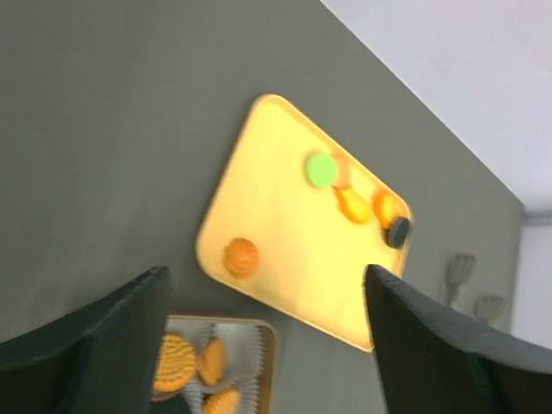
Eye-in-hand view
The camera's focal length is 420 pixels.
<question>Is it the case that the point at (54,276) is closer to the camera than the point at (415,342)?</question>
<answer>no</answer>
<question>What's the camera depth reading for the point at (296,192)? Measure in cm.</question>
<answer>approximately 49.5 centimetres</answer>
<question>Can you estimate how far the point at (409,72) is from the point at (530,120)? Measure in cm.</question>
<answer>approximately 20.8 centimetres</answer>
<question>does the point at (409,72) sit further than 30 centimetres away from the lens</question>
<answer>yes</answer>
<question>the depth at the point at (530,120)? Measure in cm.</question>
<answer>approximately 66.0 centimetres</answer>
